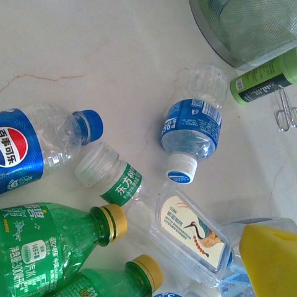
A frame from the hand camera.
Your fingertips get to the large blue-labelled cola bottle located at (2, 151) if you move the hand 3 in left, 0 in up and 3 in forward.
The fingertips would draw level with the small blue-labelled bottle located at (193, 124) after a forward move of 7 in.
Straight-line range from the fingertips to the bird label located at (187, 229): 5 in.
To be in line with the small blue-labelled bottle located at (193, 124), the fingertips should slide 3 in right.
